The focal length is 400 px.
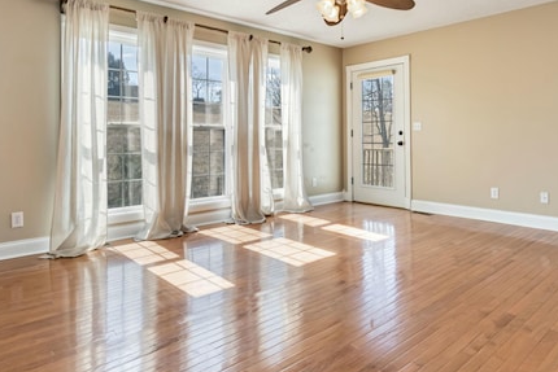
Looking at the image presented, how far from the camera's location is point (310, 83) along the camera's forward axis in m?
6.08

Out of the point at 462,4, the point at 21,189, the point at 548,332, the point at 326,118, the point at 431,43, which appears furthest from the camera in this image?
the point at 326,118

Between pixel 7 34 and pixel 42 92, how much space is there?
1.80 ft

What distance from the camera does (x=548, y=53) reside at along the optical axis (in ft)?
14.2

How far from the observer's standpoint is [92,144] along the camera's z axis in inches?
150

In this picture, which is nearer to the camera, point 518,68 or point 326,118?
point 518,68

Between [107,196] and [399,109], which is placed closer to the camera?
[107,196]

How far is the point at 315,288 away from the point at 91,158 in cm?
246

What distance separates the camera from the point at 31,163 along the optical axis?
367cm

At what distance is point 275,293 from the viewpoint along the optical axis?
9.23 ft

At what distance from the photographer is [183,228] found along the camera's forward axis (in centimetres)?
452

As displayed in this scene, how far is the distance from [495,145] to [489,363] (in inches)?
143

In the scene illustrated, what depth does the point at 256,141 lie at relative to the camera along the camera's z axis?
16.9 feet

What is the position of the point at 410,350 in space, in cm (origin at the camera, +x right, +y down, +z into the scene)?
(66, 82, 205)

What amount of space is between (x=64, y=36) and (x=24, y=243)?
6.35 ft

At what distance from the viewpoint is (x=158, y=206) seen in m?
4.33

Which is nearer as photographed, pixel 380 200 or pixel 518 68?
pixel 518 68

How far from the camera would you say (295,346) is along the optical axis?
2101mm

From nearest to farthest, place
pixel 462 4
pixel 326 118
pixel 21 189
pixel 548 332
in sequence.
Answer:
pixel 548 332 < pixel 21 189 < pixel 462 4 < pixel 326 118

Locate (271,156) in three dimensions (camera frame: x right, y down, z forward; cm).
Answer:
(-10, -43, 564)

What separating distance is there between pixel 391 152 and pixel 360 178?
2.35 ft

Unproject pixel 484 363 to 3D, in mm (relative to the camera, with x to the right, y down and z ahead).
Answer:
(972, 835, 1928)

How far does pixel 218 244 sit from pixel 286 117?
225 cm
